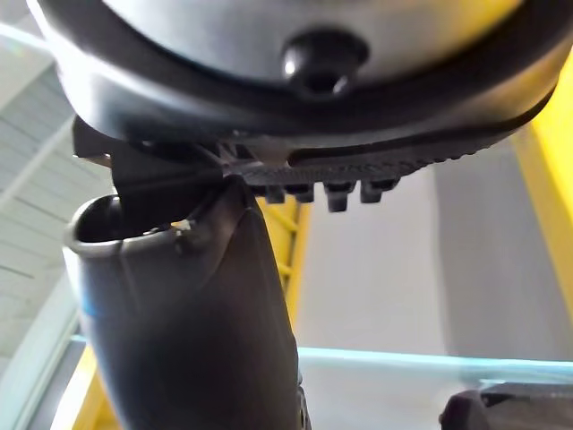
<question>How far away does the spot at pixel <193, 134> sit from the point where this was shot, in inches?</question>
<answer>2.1 inches</answer>
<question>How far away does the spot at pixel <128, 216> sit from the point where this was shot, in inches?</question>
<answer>2.6 inches</answer>
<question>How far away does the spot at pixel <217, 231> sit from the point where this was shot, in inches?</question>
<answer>2.4 inches</answer>
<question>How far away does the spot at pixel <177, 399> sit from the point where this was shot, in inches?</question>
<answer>2.6 inches</answer>
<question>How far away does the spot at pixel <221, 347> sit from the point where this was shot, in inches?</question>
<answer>2.6 inches</answer>
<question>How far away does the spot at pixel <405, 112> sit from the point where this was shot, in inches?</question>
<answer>2.1 inches</answer>
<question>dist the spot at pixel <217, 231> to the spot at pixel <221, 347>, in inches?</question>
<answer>1.1 inches</answer>
